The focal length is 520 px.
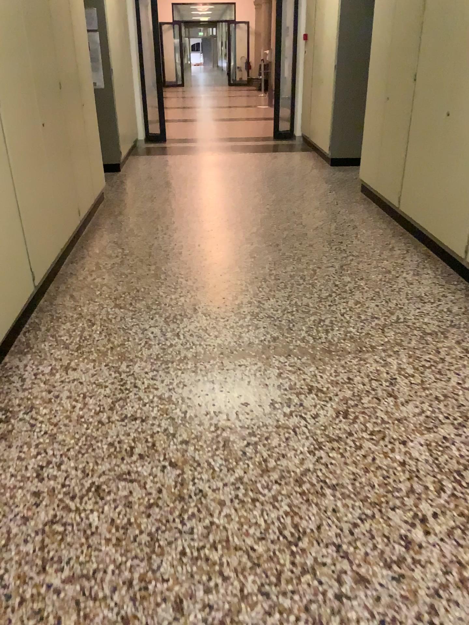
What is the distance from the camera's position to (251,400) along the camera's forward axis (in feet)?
7.40

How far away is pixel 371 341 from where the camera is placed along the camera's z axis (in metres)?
2.67

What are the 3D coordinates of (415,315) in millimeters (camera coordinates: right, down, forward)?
(1019, 52, 2918)

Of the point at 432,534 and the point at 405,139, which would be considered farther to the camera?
the point at 405,139

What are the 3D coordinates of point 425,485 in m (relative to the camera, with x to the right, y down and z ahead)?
(0.66, 0.62, 1.79)

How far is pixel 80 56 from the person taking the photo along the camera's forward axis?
4.17 metres

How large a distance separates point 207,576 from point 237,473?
0.42 metres

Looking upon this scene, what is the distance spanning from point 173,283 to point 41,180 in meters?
1.00

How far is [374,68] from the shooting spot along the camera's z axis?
4.52 m

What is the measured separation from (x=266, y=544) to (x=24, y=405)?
4.00ft

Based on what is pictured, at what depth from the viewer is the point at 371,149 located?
4.77m

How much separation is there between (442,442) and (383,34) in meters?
3.62

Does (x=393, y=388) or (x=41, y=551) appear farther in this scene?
(x=393, y=388)

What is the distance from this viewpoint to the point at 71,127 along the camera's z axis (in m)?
3.77

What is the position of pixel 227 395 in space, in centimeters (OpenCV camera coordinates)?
(-3, 40, 229)

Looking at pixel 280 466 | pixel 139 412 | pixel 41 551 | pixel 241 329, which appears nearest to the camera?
pixel 41 551

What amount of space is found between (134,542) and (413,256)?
2.88 metres

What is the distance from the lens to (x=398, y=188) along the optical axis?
428cm

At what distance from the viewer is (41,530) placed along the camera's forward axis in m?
1.64

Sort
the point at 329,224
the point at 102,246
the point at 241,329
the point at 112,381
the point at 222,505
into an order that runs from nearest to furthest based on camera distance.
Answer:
the point at 222,505
the point at 112,381
the point at 241,329
the point at 102,246
the point at 329,224

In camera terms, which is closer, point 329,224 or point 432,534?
point 432,534

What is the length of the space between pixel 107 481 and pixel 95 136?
3.62 m

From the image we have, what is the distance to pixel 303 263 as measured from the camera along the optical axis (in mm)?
3650
